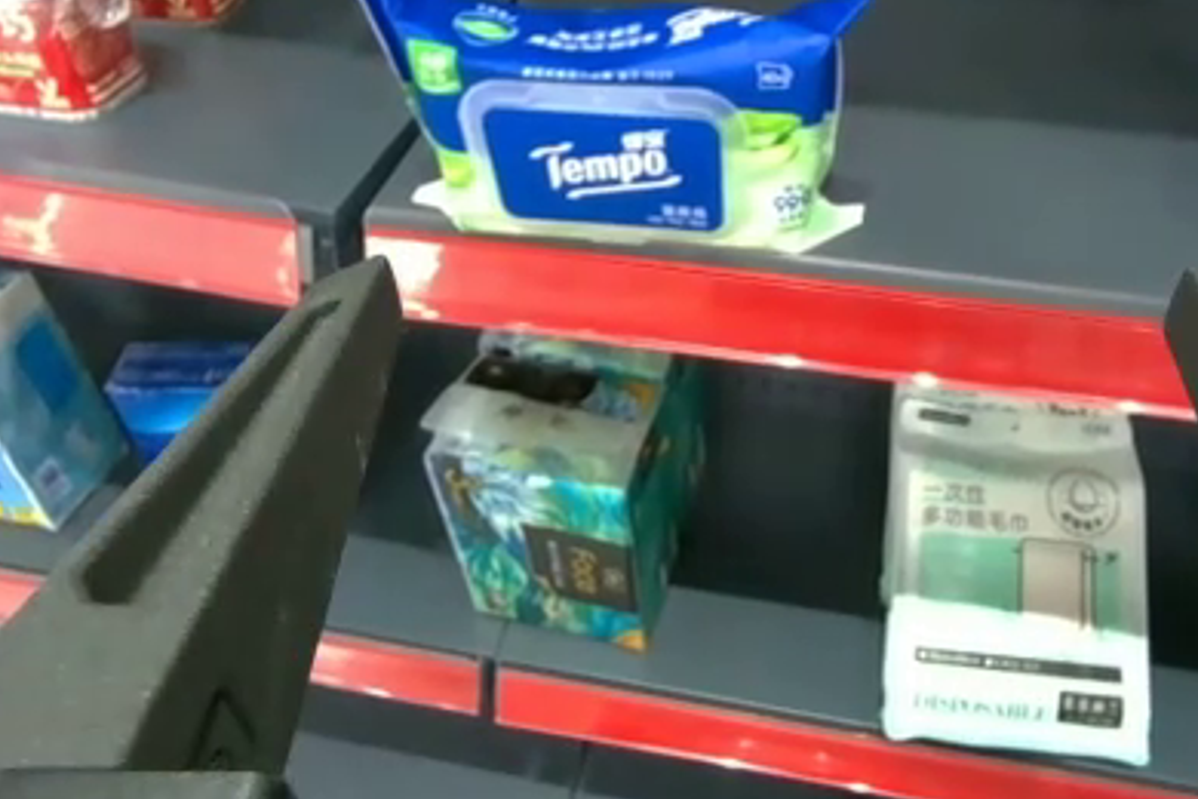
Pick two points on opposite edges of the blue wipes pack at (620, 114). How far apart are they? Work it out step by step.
True size ≈ 16.4 cm
Edges: (416, 109), (833, 120)
Apparent size = sqrt((833 - 416)^2 + (120 - 109)^2) = 417 px
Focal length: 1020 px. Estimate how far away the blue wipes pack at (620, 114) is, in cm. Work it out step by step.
Distance from the camera = focal length * true size / apparent size = 1020 * 16.4 / 417 = 40.1 cm
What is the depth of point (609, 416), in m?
0.627
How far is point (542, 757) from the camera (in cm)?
105.0
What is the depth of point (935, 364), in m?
0.420
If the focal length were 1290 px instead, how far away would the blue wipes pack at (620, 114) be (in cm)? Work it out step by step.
Distance from the camera = focal length * true size / apparent size = 1290 * 16.4 / 417 = 50.7 cm
